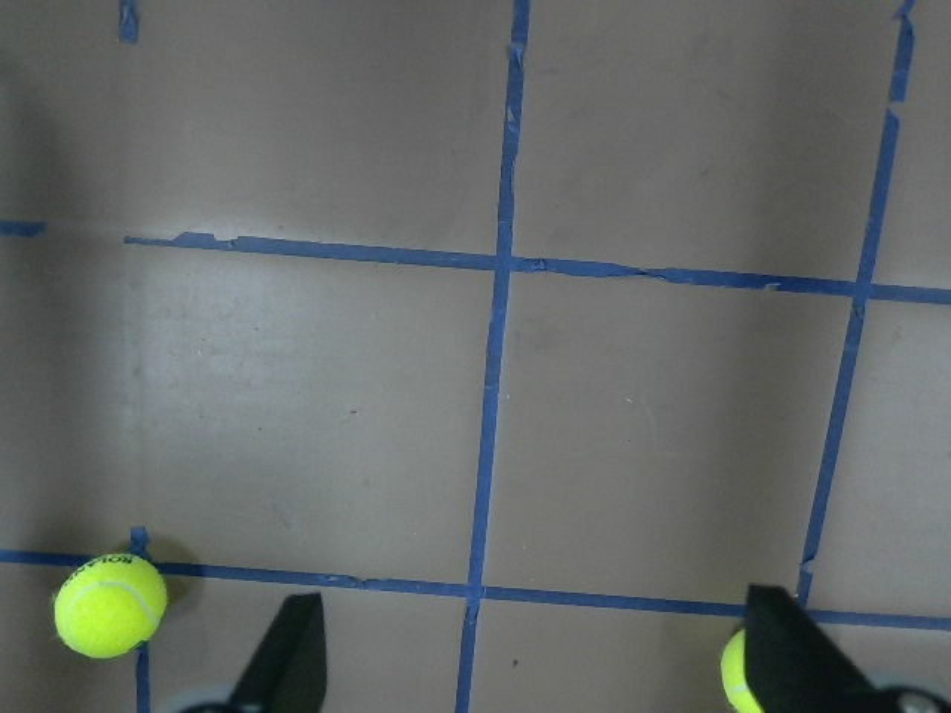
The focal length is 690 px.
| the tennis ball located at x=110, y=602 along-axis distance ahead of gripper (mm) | 274 |
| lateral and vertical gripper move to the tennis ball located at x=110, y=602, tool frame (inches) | 10 left; 5 down |
